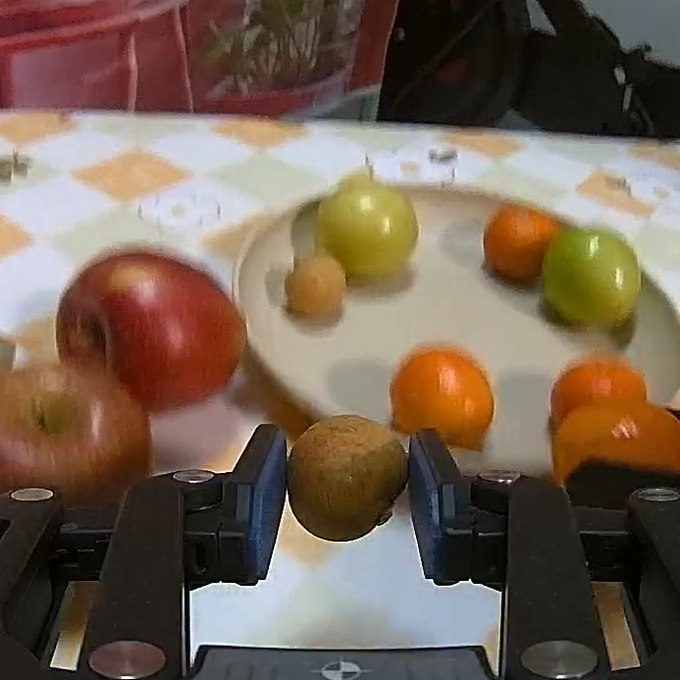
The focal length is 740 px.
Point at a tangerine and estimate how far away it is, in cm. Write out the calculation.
Position in the image: (517, 234)
Edge pixels: (499, 276), (532, 208)
Size in pixels = sqrt((532 - 499)**2 + (276 - 208)**2) = 76 px
Physical size ~ 3.7 cm
Depth = focal length * physical size / size in pixels = 740 * 3.7 / 76 = 36.0 cm
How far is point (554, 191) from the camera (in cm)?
47.1
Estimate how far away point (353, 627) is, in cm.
20.1
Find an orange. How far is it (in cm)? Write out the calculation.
Position in the image: (442, 389)
Edge pixels: (391, 379), (493, 407)
Size in pixels = sqrt((493 - 391)**2 + (407 - 379)**2) = 106 px
Physical size ~ 3.7 cm
Depth = focal length * physical size / size in pixels = 740 * 3.7 / 106 = 25.8 cm
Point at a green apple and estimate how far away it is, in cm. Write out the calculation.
Position in the image: (589, 265)
Edge pixels: (587, 324), (594, 229)
Size in pixels = sqrt((594 - 587)**2 + (324 - 229)**2) = 95 px
Physical size ~ 4.3 cm
Depth = focal length * physical size / size in pixels = 740 * 4.3 / 95 = 33.5 cm
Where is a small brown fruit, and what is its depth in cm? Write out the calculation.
Position in the image: (348, 464)
Edge pixels: (347, 415), (347, 540)
Size in pixels = 540 - 415 = 125 px
Physical size ~ 2.7 cm
Depth = focal length * physical size / size in pixels = 740 * 2.7 / 125 = 16.0 cm
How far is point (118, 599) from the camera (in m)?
0.072
